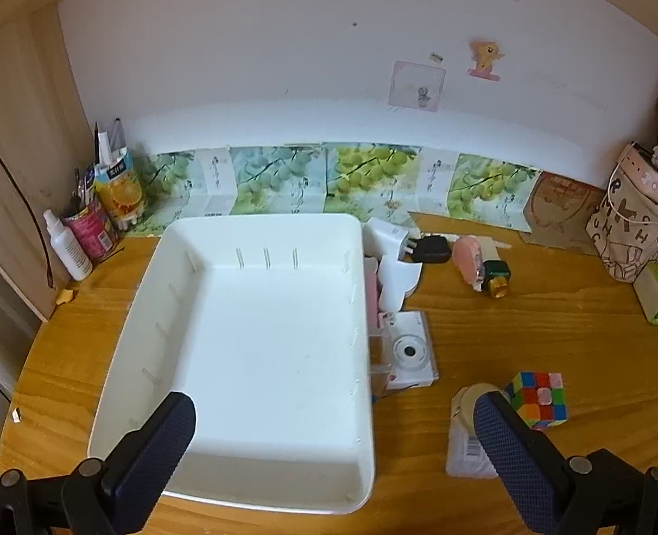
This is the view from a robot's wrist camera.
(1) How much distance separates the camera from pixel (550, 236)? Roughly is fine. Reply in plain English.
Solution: It's 50 centimetres away.
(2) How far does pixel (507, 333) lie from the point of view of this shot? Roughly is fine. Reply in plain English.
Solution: The depth is 38 centimetres.
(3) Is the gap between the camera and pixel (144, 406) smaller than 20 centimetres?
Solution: no
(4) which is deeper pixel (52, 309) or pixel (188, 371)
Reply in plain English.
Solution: Farther: pixel (52, 309)
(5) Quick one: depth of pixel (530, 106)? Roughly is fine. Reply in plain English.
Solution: Pixel (530, 106) sits about 39 centimetres away.
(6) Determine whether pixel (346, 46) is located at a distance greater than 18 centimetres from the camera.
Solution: yes
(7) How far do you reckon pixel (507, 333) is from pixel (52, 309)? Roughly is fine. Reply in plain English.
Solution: Approximately 67 centimetres.
